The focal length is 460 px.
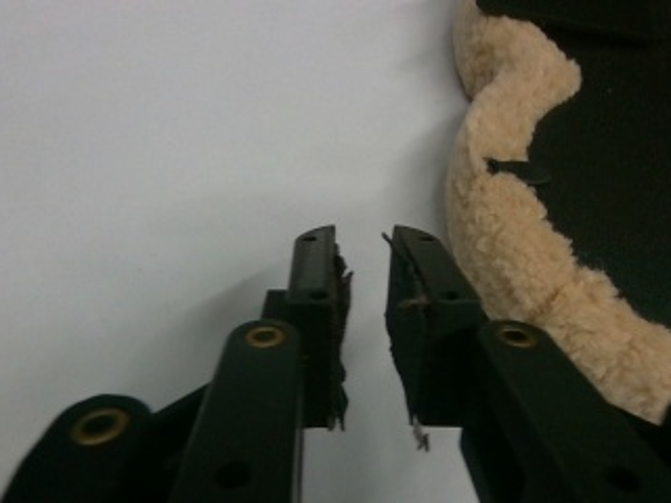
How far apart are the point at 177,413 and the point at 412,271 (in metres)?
0.05

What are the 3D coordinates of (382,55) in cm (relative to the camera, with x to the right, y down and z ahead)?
(1.9, -8.2, 19.0)

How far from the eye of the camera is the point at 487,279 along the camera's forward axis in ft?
0.41

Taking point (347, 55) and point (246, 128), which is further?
point (347, 55)

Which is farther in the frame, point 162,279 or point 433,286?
point 162,279

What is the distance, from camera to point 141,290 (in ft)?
0.42

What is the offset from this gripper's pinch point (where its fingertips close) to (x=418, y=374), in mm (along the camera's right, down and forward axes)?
(8, 13, -37)

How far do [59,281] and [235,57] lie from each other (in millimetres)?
108

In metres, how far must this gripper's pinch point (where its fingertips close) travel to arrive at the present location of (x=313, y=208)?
0.04

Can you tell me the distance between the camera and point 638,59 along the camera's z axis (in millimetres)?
167

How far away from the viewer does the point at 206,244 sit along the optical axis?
0.449ft

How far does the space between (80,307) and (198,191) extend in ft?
0.16

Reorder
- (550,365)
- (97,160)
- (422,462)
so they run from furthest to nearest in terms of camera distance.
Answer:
(97,160), (422,462), (550,365)

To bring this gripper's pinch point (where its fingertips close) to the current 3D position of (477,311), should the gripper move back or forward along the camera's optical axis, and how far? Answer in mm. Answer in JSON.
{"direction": "back", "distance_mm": 39}

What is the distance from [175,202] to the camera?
0.14m

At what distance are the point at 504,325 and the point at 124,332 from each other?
0.317ft

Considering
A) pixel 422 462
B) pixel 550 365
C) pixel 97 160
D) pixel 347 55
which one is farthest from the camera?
pixel 347 55

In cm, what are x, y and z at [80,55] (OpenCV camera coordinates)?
(-9.7, -7.5, 16.9)

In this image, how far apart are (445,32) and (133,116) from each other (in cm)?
13.8

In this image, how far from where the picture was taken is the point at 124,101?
0.527ft

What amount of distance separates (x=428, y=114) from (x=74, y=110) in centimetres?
12.9

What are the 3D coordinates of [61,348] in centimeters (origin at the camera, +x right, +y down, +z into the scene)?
(-7.2, 2.6, 11.7)

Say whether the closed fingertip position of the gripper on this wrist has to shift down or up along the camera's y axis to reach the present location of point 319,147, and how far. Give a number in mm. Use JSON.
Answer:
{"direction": "up", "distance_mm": 44}

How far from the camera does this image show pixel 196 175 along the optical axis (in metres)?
0.15

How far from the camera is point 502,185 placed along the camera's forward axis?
0.424 ft

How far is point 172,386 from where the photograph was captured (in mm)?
115
